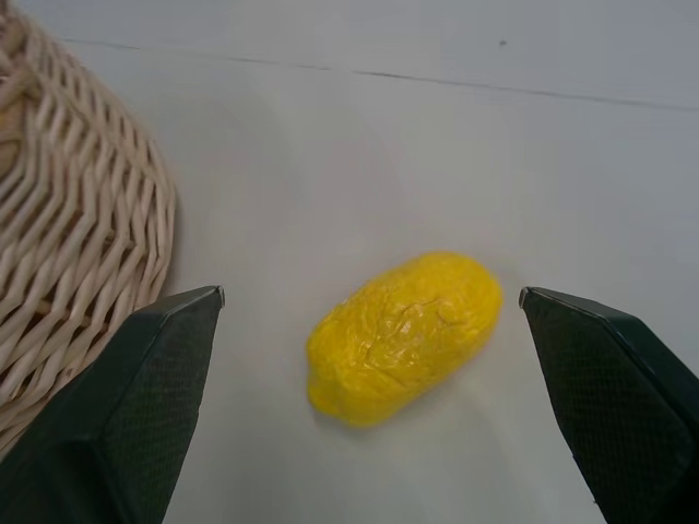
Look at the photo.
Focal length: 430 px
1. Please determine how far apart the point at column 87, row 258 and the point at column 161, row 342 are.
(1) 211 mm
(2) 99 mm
2
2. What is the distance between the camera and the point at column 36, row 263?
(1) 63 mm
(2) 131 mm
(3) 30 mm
2
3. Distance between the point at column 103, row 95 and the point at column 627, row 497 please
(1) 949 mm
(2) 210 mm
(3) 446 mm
2
